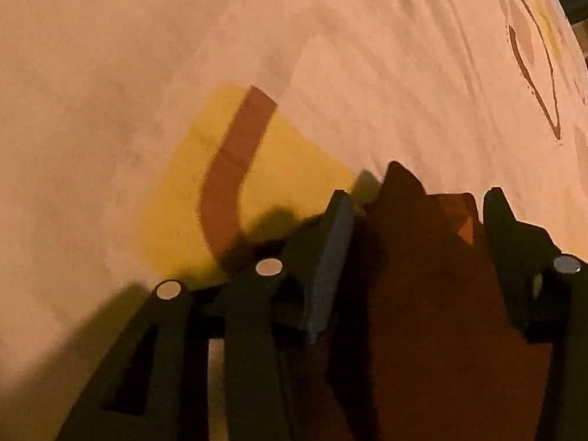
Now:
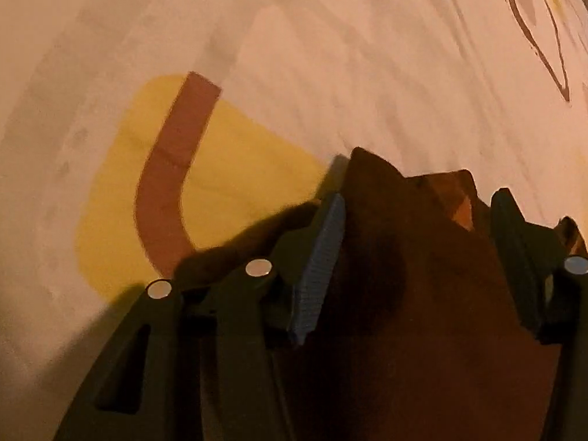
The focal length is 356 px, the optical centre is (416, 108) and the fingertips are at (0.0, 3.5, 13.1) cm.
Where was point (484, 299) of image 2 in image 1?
[481, 306]
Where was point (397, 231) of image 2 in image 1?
[407, 238]
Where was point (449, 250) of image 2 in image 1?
[456, 261]
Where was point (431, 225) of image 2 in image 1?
[437, 236]
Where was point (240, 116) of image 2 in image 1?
[292, 129]
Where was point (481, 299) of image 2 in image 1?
[479, 305]
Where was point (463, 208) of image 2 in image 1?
[466, 226]
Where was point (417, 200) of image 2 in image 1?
[432, 215]
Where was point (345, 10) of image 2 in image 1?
[377, 44]
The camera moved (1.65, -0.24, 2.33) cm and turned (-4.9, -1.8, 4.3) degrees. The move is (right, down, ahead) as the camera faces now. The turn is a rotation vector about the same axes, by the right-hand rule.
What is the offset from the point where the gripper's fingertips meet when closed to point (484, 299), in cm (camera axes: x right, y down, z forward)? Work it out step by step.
Same point in image 1: (481, 306)
Lens distortion: too large to triangulate
Depth ≈ 16.4 cm
Right of the camera ≈ 3.5 cm
Down from the camera ≈ 10.0 cm
From the fingertips = (right, down, depth) - fingertips = (3.5, 10.0, 16.4) - (0.0, 3.5, 13.1) = (3.5, 6.5, 3.3) cm
Between the fingers? no
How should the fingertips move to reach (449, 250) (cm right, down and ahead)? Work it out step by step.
Same point in image 1: (456, 261)
Lens distortion: too large to triangulate
Depth ≈ 16.0 cm
Right of the camera ≈ 1.6 cm
Down from the camera ≈ 6.8 cm
From the fingertips = (right, down, depth) - fingertips = (1.6, 6.8, 16.0) - (0.0, 3.5, 13.1) = (1.6, 3.3, 2.9) cm
Between the fingers? no
